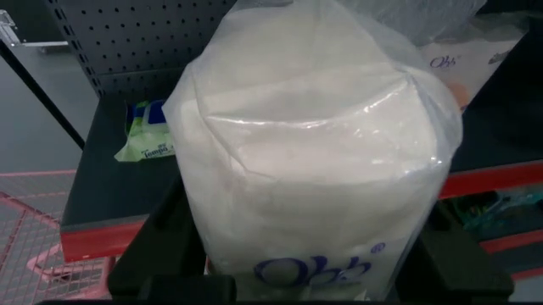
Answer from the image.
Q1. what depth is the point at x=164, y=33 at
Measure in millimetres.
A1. 492

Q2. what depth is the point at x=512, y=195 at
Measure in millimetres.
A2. 691

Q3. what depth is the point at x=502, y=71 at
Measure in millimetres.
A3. 615

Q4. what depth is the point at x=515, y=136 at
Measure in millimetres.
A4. 494

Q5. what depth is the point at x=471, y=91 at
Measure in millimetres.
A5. 481

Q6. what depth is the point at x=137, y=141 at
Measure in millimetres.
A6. 406

